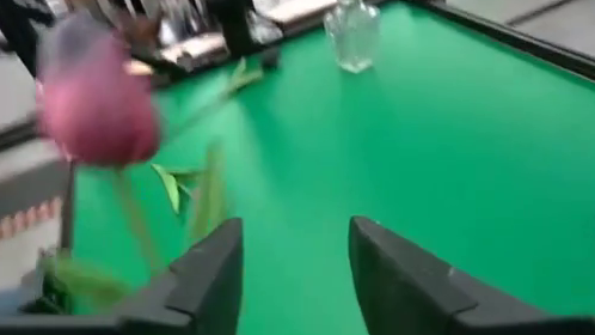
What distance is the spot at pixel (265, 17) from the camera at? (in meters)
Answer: ~0.872 m.
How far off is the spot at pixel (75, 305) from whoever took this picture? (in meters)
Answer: ~0.441 m.
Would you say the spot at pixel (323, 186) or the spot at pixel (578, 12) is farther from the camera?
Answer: The spot at pixel (578, 12).
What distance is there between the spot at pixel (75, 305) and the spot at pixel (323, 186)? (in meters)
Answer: ~0.333 m.
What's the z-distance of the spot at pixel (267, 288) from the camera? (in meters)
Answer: ~0.403 m.
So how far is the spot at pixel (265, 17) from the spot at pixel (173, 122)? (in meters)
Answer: ~0.356 m.
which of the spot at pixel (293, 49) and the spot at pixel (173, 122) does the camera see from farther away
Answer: The spot at pixel (293, 49).
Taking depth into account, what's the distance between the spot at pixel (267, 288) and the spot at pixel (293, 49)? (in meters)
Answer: ~0.522 m.
